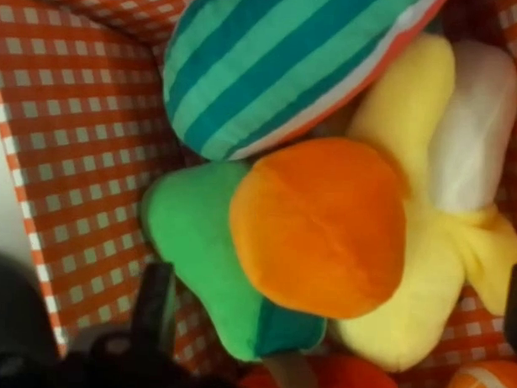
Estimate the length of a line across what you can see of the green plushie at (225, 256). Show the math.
Real size ≈ 7.4 cm
Edges: (182, 169), (273, 354)
Size in pixels = √((273 - 182)² + (354 - 169)²) = 206 px
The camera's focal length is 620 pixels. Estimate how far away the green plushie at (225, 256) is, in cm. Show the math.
Distance = focal length × real size / size in pixels = 620 × 7.4 / 206 = 22.3 cm
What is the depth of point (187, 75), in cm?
18.0
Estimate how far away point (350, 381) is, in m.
0.221
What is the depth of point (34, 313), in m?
0.302
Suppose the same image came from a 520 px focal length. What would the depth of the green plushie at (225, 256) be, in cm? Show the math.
Distance = focal length × real size / size in pixels = 520 × 7.4 / 206 = 18.7 cm
